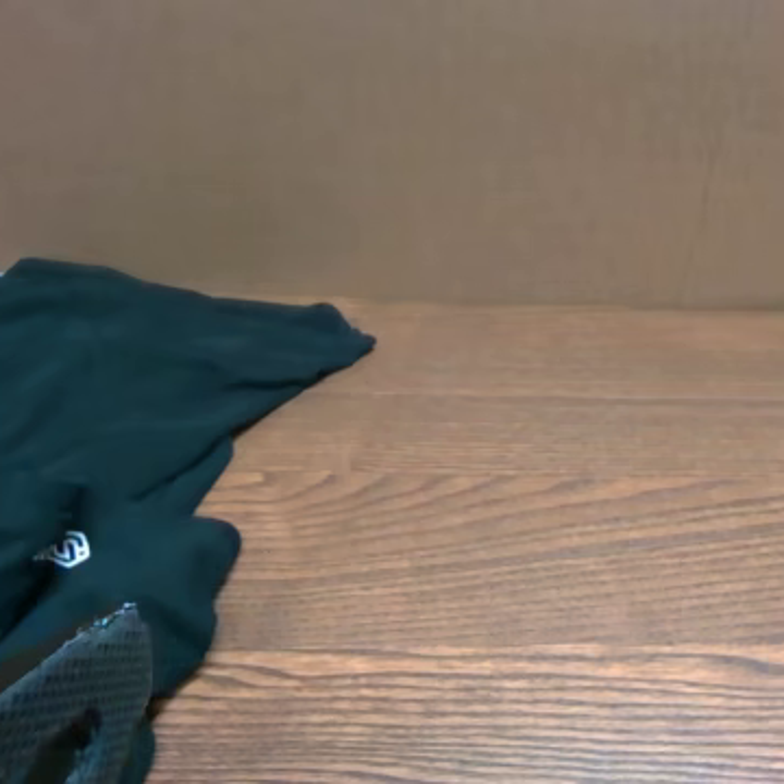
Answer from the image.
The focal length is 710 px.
If the black garment at 27,417 were nudged toward the picture's centre line, which way would it travel, left or right?
Answer: Right.
Suppose the image were accidentally flipped top-to-bottom. On which side of centre would the black garment at 27,417 then be, left or right?
Answer: Left.
